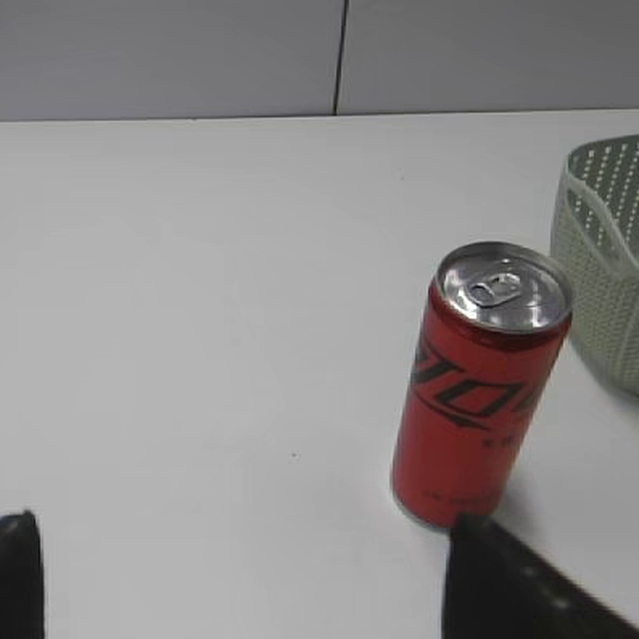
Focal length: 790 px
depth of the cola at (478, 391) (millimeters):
331
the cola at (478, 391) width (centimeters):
5.5
